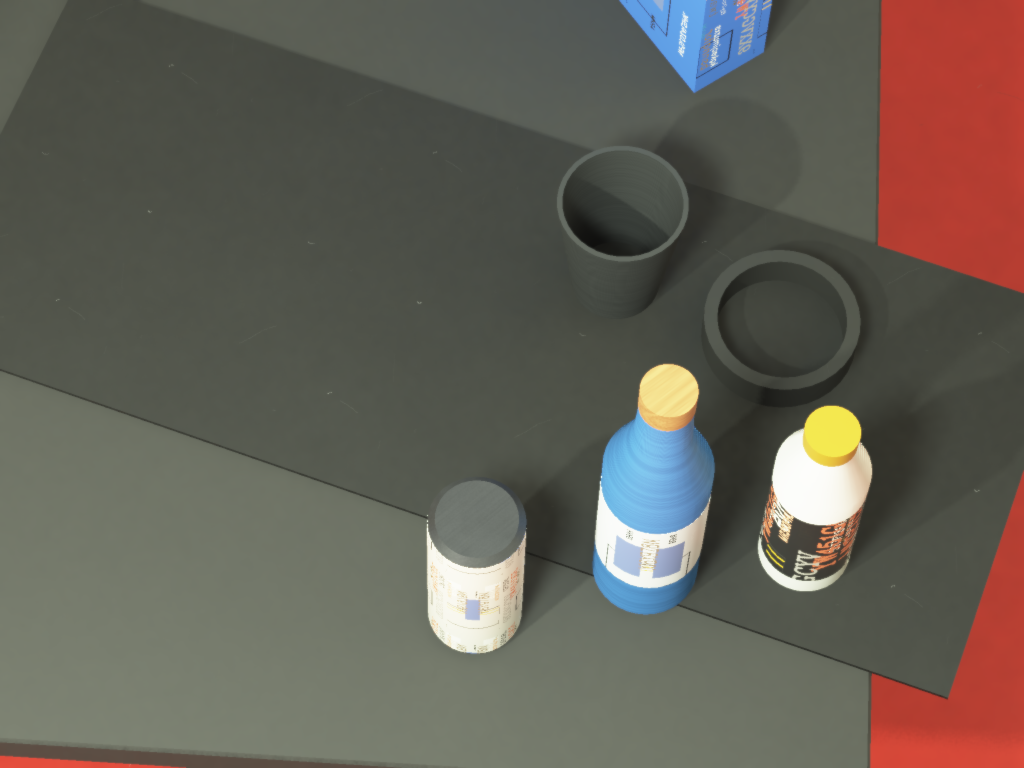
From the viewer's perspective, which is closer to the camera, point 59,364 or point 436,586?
point 436,586

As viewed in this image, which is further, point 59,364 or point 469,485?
point 59,364

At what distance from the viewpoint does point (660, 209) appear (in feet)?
6.45

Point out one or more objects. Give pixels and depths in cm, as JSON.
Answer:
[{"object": "cup", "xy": [620, 222], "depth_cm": 199.9}]

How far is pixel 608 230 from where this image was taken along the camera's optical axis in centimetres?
200.5

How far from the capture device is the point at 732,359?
1961mm

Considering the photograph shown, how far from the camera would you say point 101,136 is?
6.710ft

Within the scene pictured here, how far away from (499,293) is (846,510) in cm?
28.5

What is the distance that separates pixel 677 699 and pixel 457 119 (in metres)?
0.39

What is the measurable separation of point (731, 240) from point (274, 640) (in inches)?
14.57

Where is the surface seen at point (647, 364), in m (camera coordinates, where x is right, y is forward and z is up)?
(0.080, 1.985, 0.011)

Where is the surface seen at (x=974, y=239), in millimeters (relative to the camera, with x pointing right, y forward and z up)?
(374, 2728, 117)

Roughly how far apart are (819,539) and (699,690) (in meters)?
0.12

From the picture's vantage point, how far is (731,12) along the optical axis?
79.05 inches

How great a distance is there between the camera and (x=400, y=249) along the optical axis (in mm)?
2015

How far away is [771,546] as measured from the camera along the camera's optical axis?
1897 mm

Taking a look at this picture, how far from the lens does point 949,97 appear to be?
278.5cm
